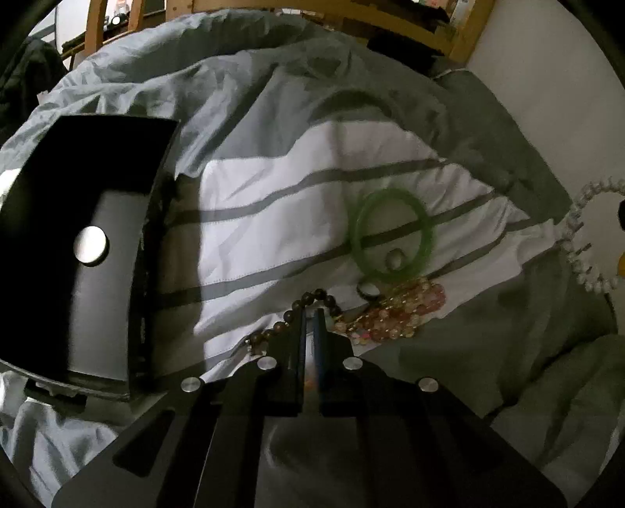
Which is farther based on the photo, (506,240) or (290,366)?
(506,240)

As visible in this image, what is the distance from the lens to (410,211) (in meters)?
0.19

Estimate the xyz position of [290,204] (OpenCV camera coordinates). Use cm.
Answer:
(-1.3, -3.5, 15.0)

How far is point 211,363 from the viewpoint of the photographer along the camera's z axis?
12.1 centimetres

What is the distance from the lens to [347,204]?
16.6 cm

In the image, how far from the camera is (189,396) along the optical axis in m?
0.06

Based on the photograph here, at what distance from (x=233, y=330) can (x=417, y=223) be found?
16.6 cm

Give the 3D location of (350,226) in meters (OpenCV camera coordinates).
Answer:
(0.029, -0.025, 0.171)

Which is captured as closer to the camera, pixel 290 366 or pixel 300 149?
pixel 290 366

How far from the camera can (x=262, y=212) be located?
0.512 ft

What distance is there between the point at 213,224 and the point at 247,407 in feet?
0.41

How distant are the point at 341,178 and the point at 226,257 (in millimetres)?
94

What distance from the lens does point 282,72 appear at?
245 mm

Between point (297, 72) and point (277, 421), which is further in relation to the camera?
point (297, 72)

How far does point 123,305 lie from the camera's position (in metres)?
0.12

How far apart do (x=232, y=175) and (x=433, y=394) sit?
0.18 meters

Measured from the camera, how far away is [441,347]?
0.13 meters

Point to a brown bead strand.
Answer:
(291,313)

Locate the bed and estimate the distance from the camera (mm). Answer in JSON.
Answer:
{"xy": [274, 219], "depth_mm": 150}
